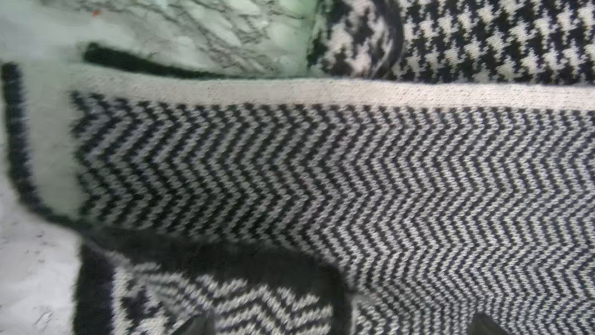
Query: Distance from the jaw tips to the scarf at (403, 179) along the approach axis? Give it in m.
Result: roughly 0.092 m
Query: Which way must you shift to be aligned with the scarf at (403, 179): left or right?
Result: right
